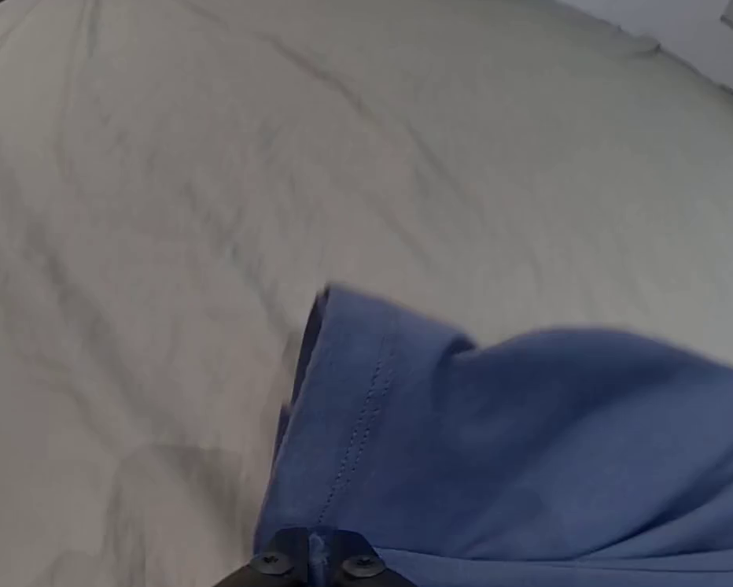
### The spot at pixel (46, 145) is how far from the camera?
23.5 cm

### Between the spot at pixel (633, 311) and the spot at pixel (46, 145), how far is it?
38.3 cm

### Could you tell me how far apart the spot at pixel (461, 542) and the spot at pixel (107, 334) really are?
15.6 cm

### How far are the spot at pixel (149, 223) and the spot at pixel (79, 342) from each other?
7.4 cm

### From the camera, how far is the spot at pixel (107, 334)?
16.0 cm

### Which is further into the scene, the spot at pixel (79, 342) or the spot at pixel (149, 223)?
the spot at pixel (149, 223)

### The spot at pixel (628, 71) vs the spot at pixel (461, 542): is the first one nearer the camera?
no

